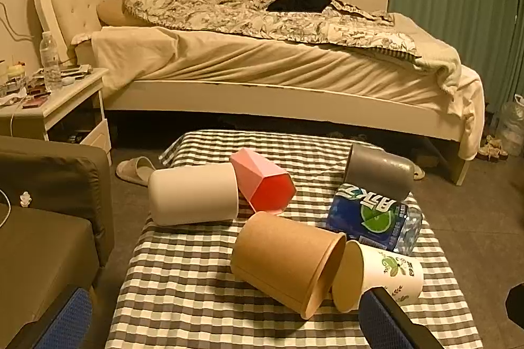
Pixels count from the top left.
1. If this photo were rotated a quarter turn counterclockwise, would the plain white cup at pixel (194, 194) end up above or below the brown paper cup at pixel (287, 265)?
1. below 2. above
1
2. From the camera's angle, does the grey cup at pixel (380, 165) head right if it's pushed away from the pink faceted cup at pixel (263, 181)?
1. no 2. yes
2
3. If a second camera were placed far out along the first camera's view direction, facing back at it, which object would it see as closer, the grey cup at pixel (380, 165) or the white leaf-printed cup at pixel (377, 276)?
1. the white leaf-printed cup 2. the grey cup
2
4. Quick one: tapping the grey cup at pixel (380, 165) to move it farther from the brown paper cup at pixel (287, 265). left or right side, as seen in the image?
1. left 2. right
1
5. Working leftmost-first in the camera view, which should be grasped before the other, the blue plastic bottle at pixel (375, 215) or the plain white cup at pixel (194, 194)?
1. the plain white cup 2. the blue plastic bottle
1
